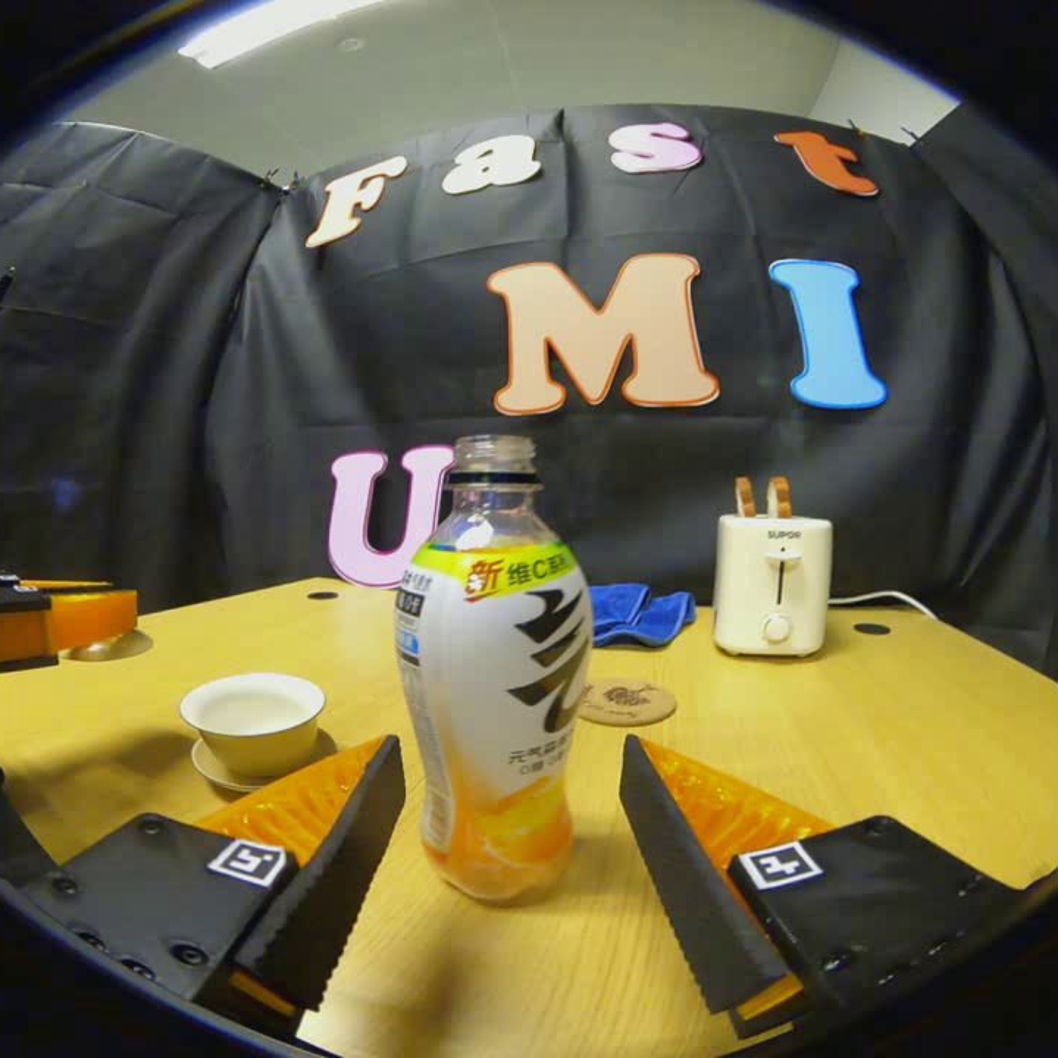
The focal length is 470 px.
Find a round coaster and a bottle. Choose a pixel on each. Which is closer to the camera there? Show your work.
Round coaster: pixel (622, 703), depth ~ 36.5 cm
Bottle: pixel (492, 592), depth ~ 12.3 cm
Depths: 12.3 < 36.5
Answer: bottle
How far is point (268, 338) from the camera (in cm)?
83.6
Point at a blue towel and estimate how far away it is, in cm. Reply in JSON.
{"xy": [622, 607], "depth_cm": 64.1}
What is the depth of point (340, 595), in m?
0.809
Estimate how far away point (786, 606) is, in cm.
43.6
